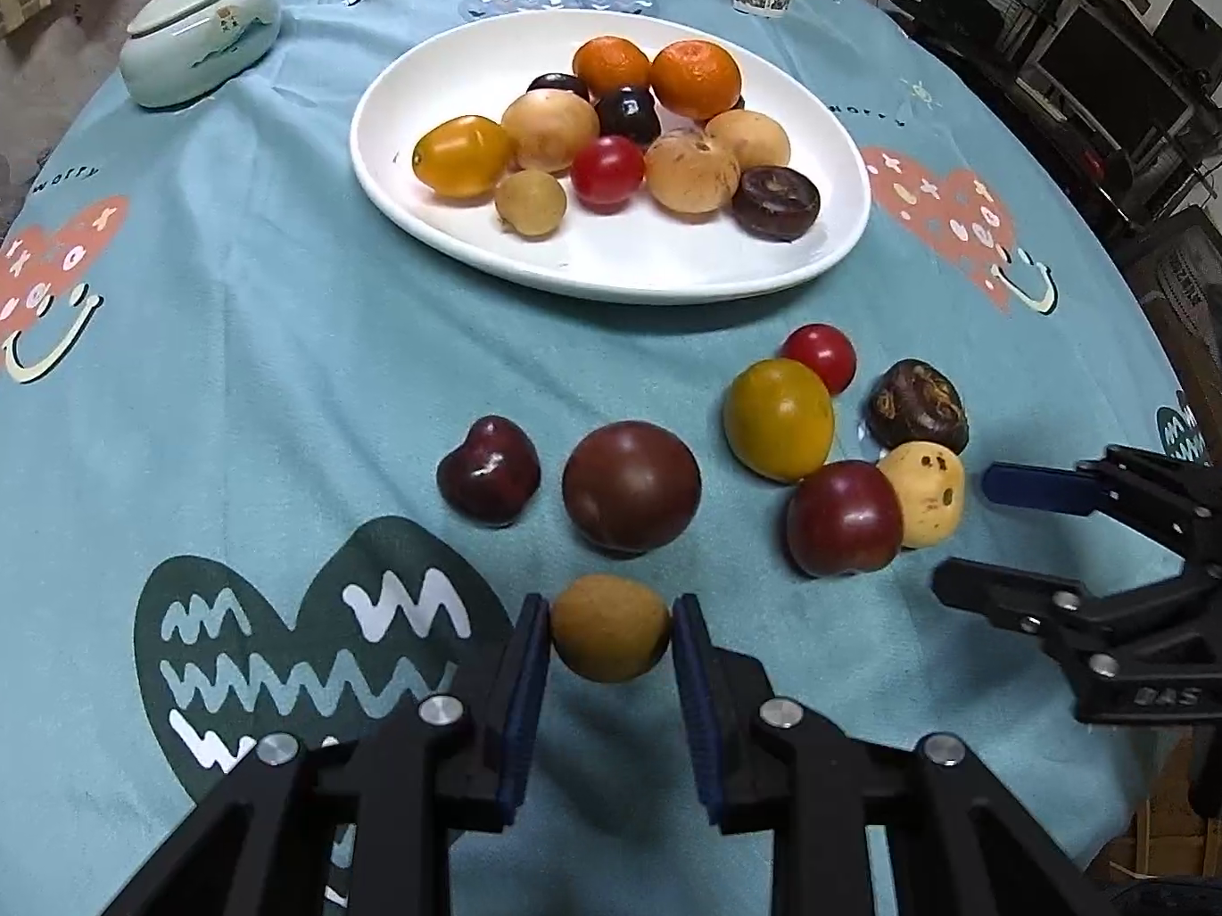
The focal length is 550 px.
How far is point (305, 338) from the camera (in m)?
0.182
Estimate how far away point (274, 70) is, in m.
0.254
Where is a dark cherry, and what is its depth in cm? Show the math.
Location: (490, 471)
Endpoints: (459, 513), (526, 435)
Size in the image = √((526 - 459)² + (513 - 435)²) = 103 px
Actual size ≈ 3.1 cm
Depth = focal length × actual size / size in the image = 550 × 3.1 / 103 = 16.6 cm
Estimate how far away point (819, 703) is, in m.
0.161
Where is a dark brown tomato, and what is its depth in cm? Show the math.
Location: (630, 484)
Endpoints: (567, 511), (697, 462)
Size in the image = √((697 - 567)² + (511 - 462)²) = 139 px
Actual size ≈ 4.0 cm
Depth = focal length × actual size / size in the image = 550 × 4.0 / 139 = 15.8 cm
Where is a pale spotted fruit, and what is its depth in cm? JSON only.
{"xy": [928, 493], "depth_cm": 16.4}
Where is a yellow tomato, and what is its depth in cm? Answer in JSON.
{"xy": [780, 418], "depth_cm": 16.7}
